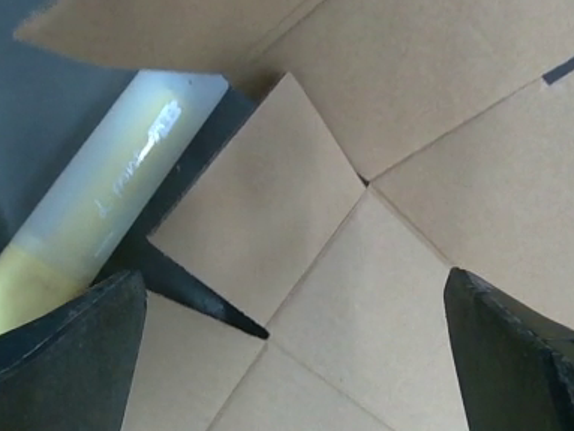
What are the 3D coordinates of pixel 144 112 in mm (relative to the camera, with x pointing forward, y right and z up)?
(161, -39, 28)

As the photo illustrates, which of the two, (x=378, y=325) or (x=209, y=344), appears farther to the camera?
(x=378, y=325)

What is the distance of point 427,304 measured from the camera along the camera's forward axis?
0.715 feet

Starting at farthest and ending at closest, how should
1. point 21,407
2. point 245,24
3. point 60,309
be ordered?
point 245,24 > point 60,309 > point 21,407

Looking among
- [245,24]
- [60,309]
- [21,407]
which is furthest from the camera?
[245,24]

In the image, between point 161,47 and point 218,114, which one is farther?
point 218,114

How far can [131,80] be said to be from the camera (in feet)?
0.562

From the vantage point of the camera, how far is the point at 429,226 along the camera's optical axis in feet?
0.685

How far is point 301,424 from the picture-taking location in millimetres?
198

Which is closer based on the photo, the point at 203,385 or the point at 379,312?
the point at 203,385

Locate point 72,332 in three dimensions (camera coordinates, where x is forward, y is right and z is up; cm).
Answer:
(10.4, -3.8, -2.1)

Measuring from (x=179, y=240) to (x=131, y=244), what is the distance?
0.099ft

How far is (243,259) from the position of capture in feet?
0.547

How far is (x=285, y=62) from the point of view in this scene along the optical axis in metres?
0.156

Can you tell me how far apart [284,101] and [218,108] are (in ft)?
0.117

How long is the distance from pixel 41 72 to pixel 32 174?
28 millimetres

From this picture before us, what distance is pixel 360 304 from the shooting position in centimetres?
20.6

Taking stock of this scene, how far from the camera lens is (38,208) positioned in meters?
0.154

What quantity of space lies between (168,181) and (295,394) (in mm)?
83

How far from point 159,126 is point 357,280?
87 millimetres

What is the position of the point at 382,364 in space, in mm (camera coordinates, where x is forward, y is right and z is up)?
(213, 35, -54)

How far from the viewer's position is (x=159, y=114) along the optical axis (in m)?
0.162

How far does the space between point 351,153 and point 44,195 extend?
0.092 m
